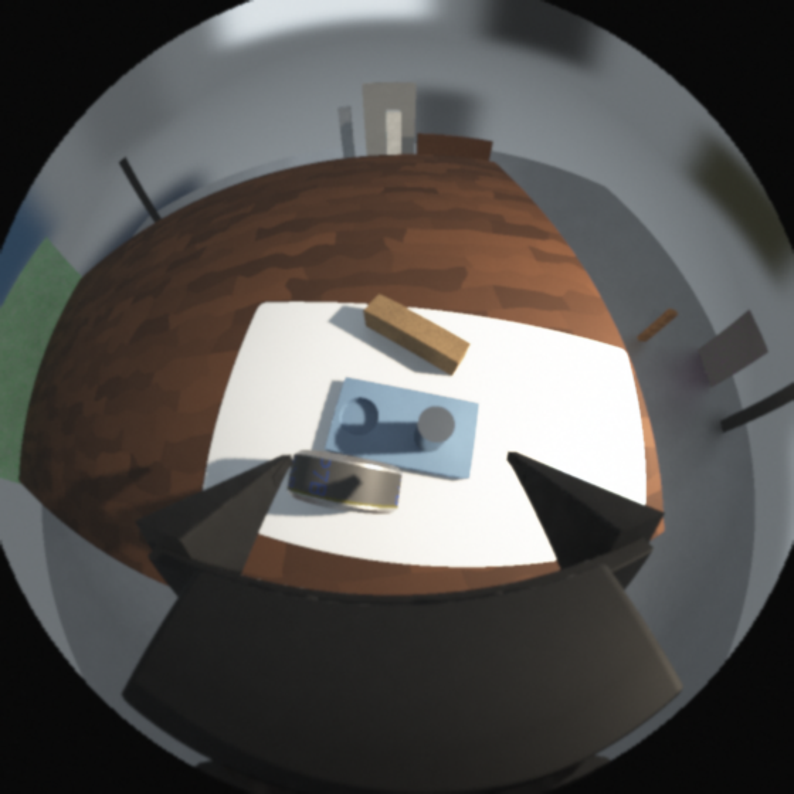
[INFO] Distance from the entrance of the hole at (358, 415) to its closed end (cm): 1
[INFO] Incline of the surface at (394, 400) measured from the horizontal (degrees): 0
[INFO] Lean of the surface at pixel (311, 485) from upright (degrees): 72
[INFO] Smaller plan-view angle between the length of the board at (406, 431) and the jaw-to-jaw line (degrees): 13
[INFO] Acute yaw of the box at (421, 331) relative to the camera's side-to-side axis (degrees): 34
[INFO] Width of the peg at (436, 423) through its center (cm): 3
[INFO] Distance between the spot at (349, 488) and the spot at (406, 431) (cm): 10
